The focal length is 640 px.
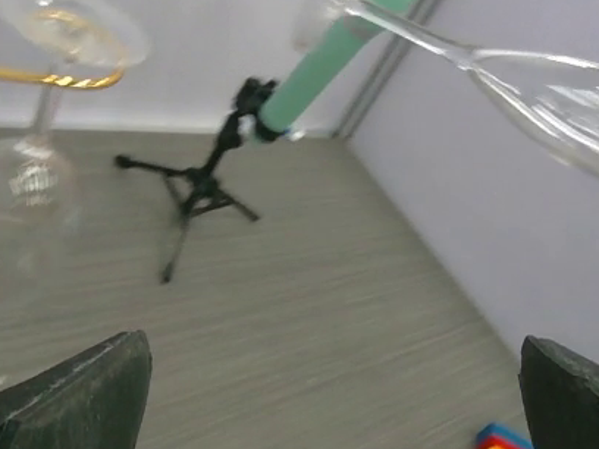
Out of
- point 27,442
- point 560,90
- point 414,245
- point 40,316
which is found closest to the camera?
point 27,442

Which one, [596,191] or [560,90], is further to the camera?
[596,191]

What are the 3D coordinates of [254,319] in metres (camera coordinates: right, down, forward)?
(-0.049, 0.107, 0.715)

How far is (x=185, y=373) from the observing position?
0.619 metres

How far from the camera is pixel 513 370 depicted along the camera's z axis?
0.880 meters

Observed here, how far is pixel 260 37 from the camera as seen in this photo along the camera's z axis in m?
0.897

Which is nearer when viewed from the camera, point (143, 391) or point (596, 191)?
point (143, 391)

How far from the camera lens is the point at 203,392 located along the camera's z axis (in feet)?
2.006

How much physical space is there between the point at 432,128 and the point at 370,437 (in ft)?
1.791

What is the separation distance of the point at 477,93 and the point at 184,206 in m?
0.489

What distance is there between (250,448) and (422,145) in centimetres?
62.1

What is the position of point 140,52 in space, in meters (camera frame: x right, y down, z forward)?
(-0.076, -0.083, 0.318)

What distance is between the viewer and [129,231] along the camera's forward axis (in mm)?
723

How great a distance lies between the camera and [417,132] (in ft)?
3.437

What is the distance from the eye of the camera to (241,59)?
910mm

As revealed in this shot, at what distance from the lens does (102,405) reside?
119 millimetres

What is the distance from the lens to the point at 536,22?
88.9cm

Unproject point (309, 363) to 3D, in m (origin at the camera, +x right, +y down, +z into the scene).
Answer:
(0.012, 0.156, 0.704)

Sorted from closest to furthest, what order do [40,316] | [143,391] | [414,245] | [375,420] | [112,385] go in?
1. [112,385]
2. [143,391]
3. [40,316]
4. [375,420]
5. [414,245]

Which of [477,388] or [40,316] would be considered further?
[477,388]

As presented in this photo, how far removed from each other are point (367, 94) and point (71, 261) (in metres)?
0.626

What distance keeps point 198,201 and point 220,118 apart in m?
0.214

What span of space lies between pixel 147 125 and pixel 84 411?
0.814 meters
